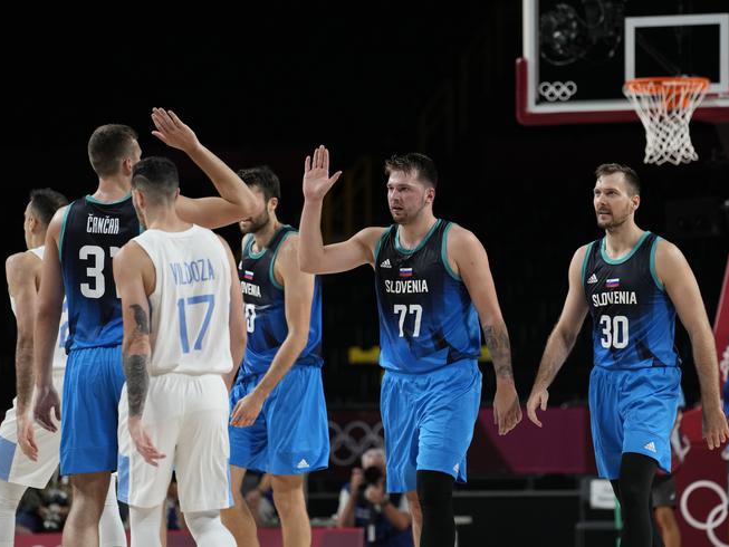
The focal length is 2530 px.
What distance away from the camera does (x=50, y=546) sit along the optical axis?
18.6 metres

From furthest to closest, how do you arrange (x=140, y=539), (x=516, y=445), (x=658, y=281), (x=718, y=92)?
(x=516, y=445) → (x=718, y=92) → (x=658, y=281) → (x=140, y=539)

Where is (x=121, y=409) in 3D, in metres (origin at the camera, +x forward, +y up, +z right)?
(11.90, -0.64, -1.14)

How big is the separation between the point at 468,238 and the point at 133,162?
76.3 inches

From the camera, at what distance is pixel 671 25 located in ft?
69.4

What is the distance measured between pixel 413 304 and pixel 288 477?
1.82 meters

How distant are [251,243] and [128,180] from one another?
299 cm

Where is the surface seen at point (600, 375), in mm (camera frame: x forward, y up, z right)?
(14358, -579, 1336)

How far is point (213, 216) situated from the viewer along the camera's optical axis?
13306 mm

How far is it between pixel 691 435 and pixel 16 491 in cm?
867

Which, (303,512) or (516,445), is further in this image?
(516,445)

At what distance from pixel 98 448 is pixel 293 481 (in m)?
2.80

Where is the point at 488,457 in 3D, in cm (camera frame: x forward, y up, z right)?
(2681, -194, 131)

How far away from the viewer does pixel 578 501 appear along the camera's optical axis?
77.7 ft

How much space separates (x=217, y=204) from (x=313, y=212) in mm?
940

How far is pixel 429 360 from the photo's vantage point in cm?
1379

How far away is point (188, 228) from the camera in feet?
39.4

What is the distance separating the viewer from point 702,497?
22.6 meters

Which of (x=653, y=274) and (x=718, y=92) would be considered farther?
(x=718, y=92)

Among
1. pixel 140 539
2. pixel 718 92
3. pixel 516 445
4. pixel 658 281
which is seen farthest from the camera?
pixel 516 445

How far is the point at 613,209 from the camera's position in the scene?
1456 centimetres

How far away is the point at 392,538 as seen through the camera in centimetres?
2020

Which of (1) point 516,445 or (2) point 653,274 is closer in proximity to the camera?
(2) point 653,274
